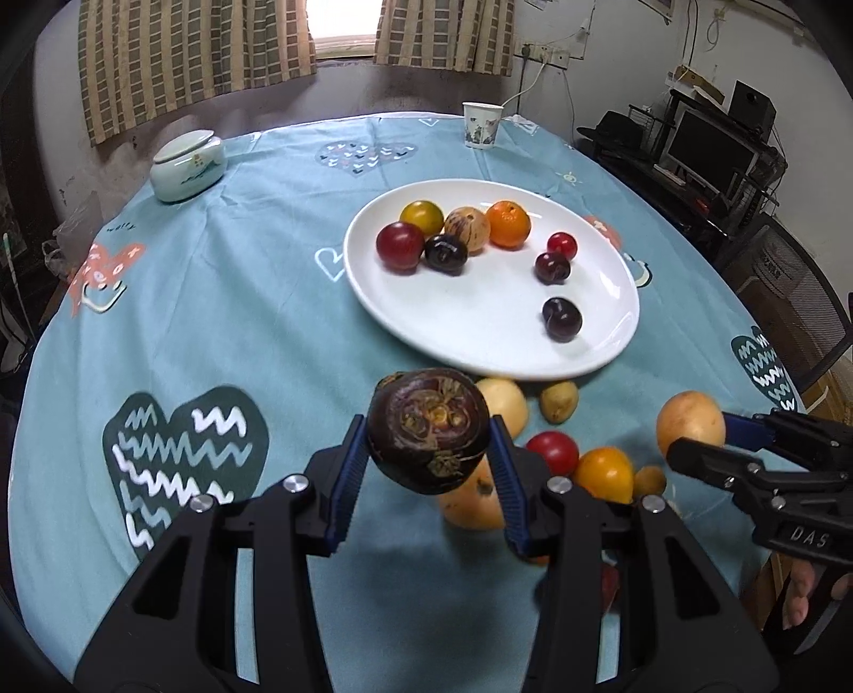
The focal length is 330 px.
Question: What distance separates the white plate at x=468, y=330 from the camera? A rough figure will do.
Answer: approx. 9 inches

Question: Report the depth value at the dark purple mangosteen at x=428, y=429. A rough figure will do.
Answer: approx. 4 inches

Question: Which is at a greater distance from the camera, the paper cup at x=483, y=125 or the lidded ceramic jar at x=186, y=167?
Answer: the paper cup

